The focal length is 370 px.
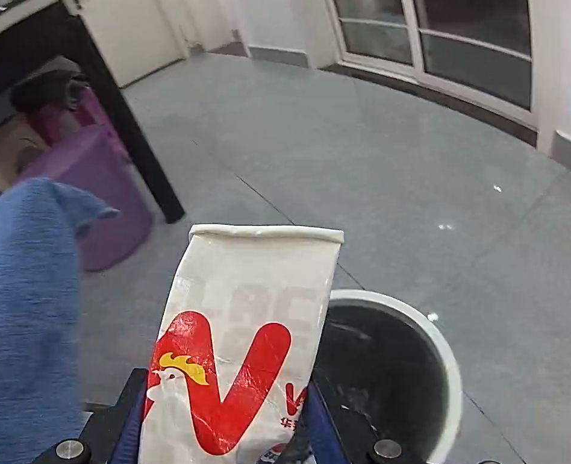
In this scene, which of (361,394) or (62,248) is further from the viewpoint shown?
(361,394)

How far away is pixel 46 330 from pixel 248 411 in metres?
0.238

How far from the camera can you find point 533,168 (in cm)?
89.6

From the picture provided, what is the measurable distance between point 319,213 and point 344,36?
1.279 m

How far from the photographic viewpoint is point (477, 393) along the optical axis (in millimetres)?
512

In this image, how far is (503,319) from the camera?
1.961 feet

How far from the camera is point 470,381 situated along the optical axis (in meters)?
0.531

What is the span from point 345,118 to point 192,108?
898mm

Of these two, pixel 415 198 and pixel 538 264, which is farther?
pixel 415 198

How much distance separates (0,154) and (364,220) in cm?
111.4

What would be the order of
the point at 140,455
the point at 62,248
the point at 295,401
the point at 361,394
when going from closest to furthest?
1. the point at 140,455
2. the point at 295,401
3. the point at 62,248
4. the point at 361,394

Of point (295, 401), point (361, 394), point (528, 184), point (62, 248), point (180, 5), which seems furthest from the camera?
point (180, 5)

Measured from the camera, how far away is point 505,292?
638mm

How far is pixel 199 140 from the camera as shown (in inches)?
58.09

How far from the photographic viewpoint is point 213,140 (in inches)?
56.51

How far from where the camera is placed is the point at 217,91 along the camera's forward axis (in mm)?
1950

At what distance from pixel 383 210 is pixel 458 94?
76.5 centimetres

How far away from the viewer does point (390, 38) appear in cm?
148.6

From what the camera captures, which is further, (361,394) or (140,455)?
(361,394)

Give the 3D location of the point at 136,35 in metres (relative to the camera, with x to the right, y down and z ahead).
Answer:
(-1.213, -1.784, 2.741)

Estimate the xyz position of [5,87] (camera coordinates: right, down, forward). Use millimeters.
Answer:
(-611, -363, 619)

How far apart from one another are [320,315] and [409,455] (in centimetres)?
5.2

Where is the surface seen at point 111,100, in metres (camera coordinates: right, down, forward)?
(-0.414, -0.342, 0.807)
